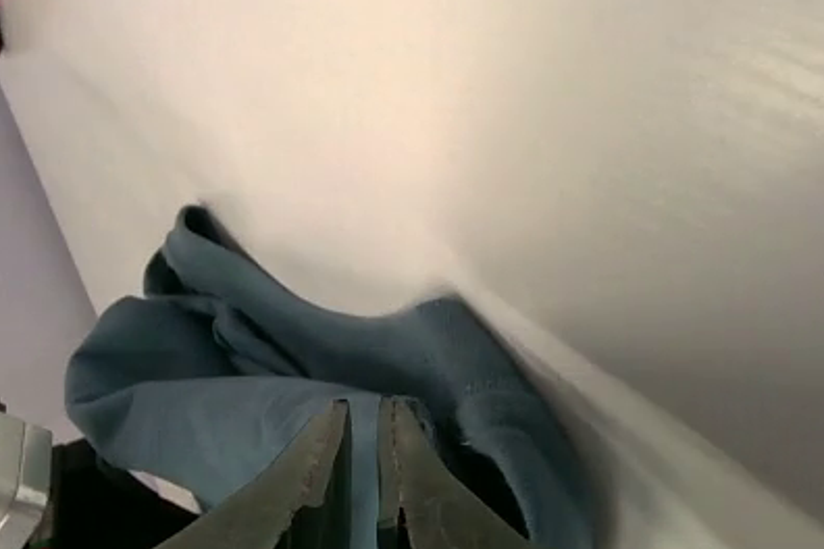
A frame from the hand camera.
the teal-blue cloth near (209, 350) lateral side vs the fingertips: left
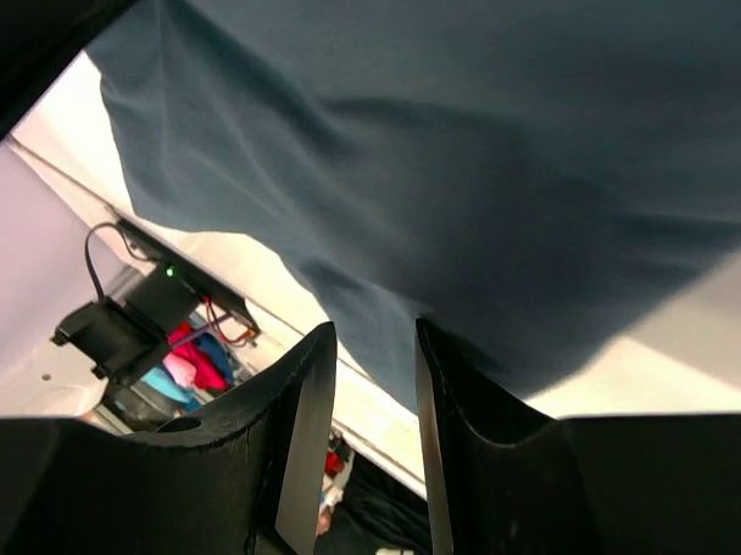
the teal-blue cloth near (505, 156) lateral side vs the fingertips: right
